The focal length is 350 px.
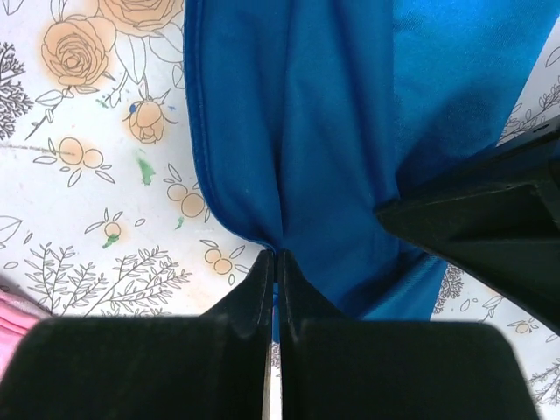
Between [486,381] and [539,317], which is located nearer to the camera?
[486,381]

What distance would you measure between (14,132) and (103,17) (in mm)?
67

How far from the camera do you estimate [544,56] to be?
0.525 feet

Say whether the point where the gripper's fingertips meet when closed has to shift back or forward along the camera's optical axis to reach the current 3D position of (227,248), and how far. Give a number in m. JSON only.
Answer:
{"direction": "forward", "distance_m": 0.031}

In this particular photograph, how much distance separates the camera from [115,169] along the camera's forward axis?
0.164m

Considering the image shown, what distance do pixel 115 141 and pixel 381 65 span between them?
0.123 meters

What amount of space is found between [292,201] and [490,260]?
85 millimetres

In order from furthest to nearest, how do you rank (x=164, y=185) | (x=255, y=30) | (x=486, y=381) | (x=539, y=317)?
(x=164, y=185)
(x=255, y=30)
(x=539, y=317)
(x=486, y=381)

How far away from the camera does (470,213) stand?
0.128m

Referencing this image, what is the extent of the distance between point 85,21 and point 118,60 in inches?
0.75

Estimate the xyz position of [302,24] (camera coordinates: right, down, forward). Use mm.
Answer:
(9, -79, 142)

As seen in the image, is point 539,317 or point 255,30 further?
point 255,30

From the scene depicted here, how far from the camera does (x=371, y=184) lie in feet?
0.533

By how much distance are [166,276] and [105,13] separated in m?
0.125

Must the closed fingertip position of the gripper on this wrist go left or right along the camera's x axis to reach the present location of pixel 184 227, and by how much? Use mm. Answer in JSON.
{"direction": "left", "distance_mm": 48}

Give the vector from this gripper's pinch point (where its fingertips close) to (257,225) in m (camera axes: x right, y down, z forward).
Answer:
(-0.009, -0.014, 0.014)

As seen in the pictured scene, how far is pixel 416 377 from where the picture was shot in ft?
0.099

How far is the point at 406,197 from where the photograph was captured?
0.516 ft

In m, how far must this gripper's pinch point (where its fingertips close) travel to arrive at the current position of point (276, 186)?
0.033

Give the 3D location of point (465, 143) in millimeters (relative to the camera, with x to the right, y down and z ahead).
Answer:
(89, -34, 164)

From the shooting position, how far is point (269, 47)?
0.148 m

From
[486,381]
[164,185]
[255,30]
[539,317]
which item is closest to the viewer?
[486,381]

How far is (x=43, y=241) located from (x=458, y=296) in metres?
0.229

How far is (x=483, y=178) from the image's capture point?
11.6 cm

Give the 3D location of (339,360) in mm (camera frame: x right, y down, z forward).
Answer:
(5, 13, 31)

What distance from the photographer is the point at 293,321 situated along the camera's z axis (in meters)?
0.074

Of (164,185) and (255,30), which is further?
(164,185)
